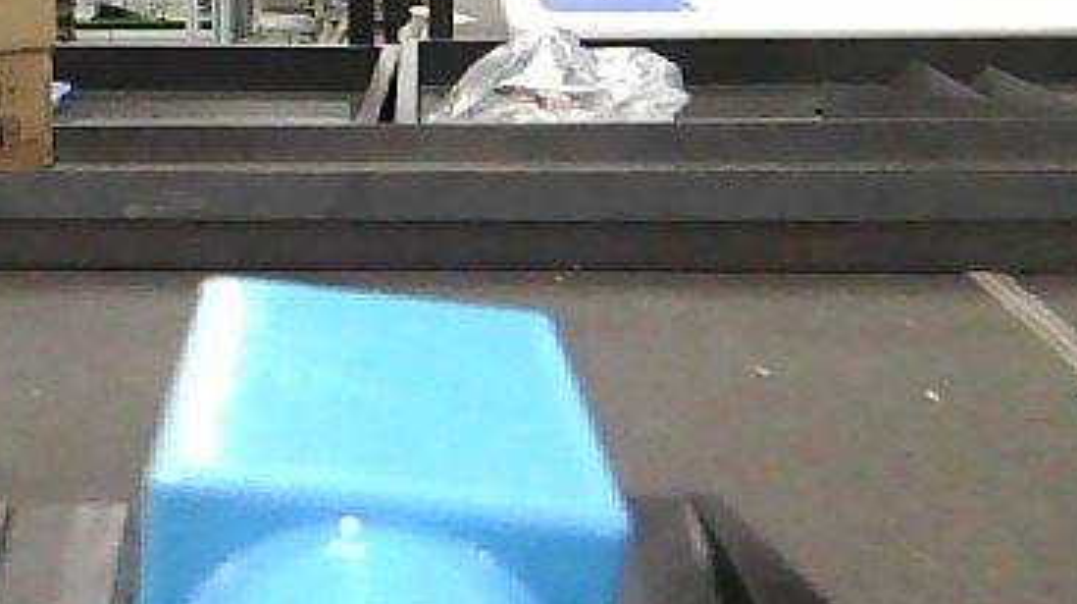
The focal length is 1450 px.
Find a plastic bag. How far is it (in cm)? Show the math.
Pixel: (539, 75)
Opposite edges: (466, 75), (681, 75)
Size in pixels = 681 − 466 = 215 px
Real size ≈ 25.7 cm
Distance from the camera = focal length × real size ÷ size in pixels = 1450 × 25.7 ÷ 215 = 173.3 cm
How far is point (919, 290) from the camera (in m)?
0.982
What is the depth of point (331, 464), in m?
0.090
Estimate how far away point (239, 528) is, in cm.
8.8
